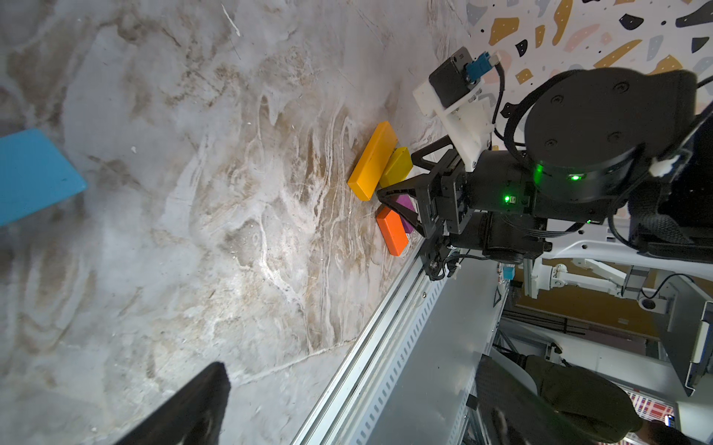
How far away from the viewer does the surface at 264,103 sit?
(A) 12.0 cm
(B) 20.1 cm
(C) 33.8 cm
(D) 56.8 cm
(B) 20.1 cm
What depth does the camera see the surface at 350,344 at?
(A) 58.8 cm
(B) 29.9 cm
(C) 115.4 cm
(B) 29.9 cm
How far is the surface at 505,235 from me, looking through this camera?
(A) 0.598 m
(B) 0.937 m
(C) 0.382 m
(C) 0.382 m
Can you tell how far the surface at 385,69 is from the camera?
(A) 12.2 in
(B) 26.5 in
(A) 12.2 in
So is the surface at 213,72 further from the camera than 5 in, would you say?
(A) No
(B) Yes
(B) Yes
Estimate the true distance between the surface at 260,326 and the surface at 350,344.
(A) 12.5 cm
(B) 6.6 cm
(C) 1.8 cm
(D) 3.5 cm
(A) 12.5 cm
